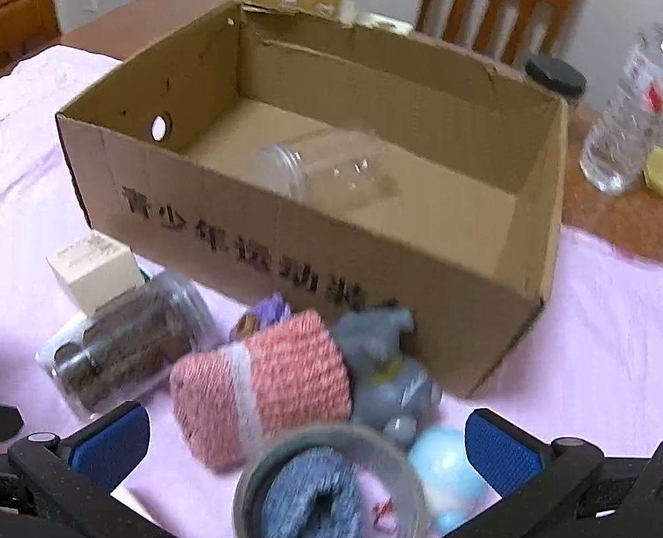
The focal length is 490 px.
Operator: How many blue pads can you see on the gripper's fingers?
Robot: Two
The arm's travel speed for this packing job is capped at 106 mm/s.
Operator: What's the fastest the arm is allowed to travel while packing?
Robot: 106 mm/s
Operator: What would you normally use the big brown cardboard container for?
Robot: It is normally used for storing or carrying things.
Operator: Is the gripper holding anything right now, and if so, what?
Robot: No, it isn't holding anything
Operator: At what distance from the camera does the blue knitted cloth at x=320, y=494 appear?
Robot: 6.7 inches.
